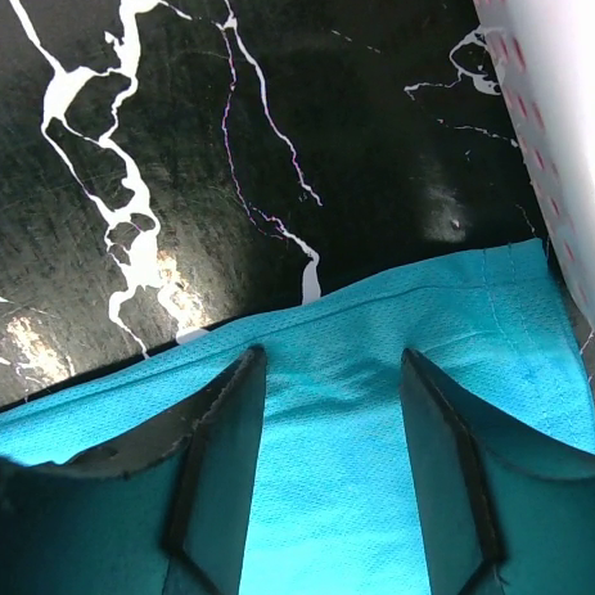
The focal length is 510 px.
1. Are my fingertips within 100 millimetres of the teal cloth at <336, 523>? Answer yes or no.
yes
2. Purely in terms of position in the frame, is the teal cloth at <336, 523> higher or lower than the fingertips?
lower
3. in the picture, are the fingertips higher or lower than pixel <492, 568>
higher
